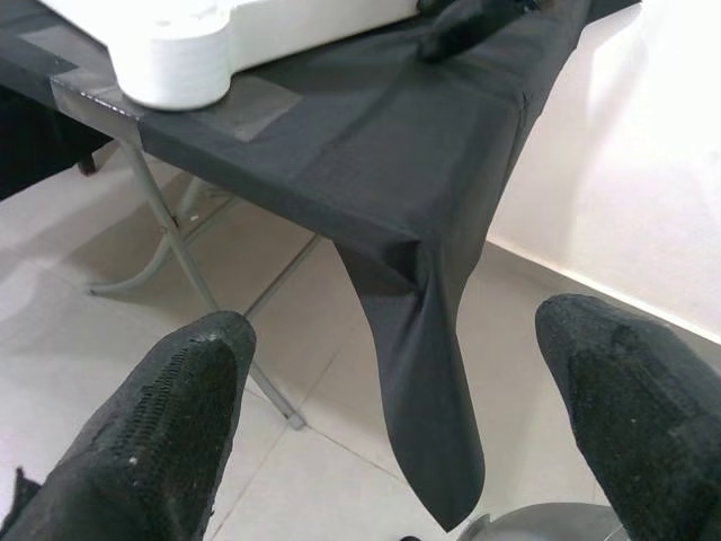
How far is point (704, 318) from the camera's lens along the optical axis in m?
0.889

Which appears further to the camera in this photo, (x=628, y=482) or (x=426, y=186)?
(x=426, y=186)

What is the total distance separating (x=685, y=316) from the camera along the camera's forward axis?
2.968 feet

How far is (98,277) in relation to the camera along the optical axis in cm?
91.8

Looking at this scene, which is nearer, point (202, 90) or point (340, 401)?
point (202, 90)

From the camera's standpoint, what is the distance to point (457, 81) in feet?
1.072

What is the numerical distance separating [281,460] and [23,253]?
68.3 centimetres

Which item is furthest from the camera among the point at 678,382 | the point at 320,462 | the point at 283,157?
the point at 320,462

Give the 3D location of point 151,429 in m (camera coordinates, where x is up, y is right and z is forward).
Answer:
(-0.022, -0.030, 0.063)

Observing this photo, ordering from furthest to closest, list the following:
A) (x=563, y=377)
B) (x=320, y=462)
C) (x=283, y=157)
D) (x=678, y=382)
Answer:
(x=320, y=462) > (x=283, y=157) > (x=563, y=377) > (x=678, y=382)

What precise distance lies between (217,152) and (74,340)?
2.559 ft

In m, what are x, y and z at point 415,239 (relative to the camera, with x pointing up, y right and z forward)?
(0.016, 0.024, 0.214)

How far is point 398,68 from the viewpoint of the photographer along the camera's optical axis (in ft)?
1.069

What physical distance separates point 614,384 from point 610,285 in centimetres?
98.7

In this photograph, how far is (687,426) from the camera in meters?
0.061

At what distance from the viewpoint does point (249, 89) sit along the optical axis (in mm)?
277

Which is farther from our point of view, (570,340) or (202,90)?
(202,90)

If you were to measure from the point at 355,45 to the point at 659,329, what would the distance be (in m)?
0.322

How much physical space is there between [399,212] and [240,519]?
0.691m

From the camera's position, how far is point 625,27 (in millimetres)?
639

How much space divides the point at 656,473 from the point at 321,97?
0.884 feet

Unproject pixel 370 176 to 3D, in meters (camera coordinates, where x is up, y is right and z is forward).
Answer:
(0.052, 0.003, 0.240)

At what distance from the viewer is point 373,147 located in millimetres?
258
